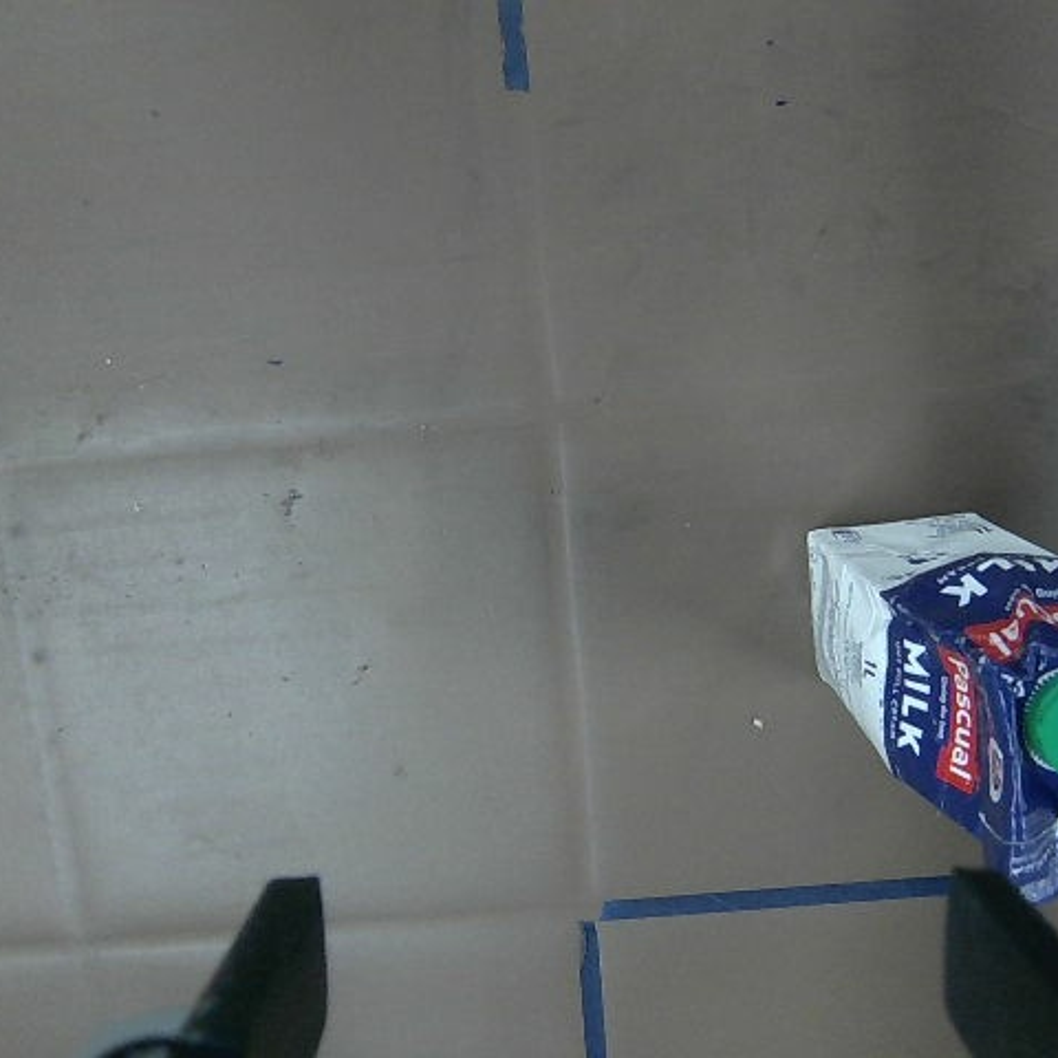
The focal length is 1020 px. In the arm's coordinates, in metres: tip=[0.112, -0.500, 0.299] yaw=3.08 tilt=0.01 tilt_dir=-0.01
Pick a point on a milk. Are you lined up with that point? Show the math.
Milk: at (1003, 673)
Spot straight below the gripper: (590, 590)
Error right in the image ≈ 0.109 m
Error up in the image ≈ 0.005 m (as if seen from straight overhead; perspective puts the point's pixel below the landing spot)
Image right, in the arm's axes = (cos(yaw), sin(yaw)) = (cos(3.08), sin(3.08)) = (-0.998, 0.062)
Image up, in the arm's axes = (-sin(yaw), cos(yaw)) = (-0.062, -0.998)
Move = error right × image right + error up × image up = 0.109 × (-0.998, 0.062) + 0.005 × (-0.062, -0.998) = (-0.109, 0.002) m
New position = tip + move = (0.112, -0.500) + (-0.109, 0.002) = (0.003, -0.498) m
Distance to move = √((-0.109)² + 0.002²) = 0.109 m
Lined up (within 0.02 m)? 0.109 ≥ 0.02, so no
